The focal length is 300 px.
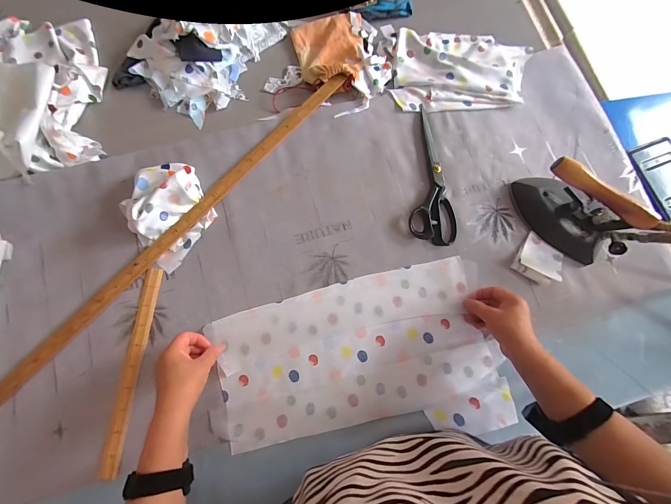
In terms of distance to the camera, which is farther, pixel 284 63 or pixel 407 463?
pixel 284 63

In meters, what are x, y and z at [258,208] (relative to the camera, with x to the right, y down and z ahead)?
(-0.147, -0.083, 0.569)

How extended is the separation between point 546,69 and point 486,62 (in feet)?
0.431

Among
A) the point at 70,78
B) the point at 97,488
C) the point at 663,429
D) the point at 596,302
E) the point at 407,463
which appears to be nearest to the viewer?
the point at 407,463

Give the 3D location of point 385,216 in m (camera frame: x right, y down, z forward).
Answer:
(0.097, -0.068, 0.577)

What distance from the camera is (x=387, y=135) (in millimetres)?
615

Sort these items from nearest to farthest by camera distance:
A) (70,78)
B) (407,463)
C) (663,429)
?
(407,463)
(70,78)
(663,429)

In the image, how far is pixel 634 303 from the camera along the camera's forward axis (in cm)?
56.5

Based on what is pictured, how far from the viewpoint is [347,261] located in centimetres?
55.7

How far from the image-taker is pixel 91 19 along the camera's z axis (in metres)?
0.687

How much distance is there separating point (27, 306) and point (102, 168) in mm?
277

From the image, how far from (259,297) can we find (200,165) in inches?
11.26

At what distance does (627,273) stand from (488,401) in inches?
14.68

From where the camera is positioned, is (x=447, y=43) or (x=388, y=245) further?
(x=447, y=43)

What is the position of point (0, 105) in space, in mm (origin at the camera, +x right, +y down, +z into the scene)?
(-667, -291, 594)

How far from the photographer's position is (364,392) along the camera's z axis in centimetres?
50.6

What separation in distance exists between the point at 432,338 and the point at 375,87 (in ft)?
1.750

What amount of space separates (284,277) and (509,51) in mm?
726

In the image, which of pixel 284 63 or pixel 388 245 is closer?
pixel 388 245

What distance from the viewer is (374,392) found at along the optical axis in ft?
1.663

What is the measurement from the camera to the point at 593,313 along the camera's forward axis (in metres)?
0.552

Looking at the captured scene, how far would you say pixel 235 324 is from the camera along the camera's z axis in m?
0.524

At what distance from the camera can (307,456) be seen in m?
0.478
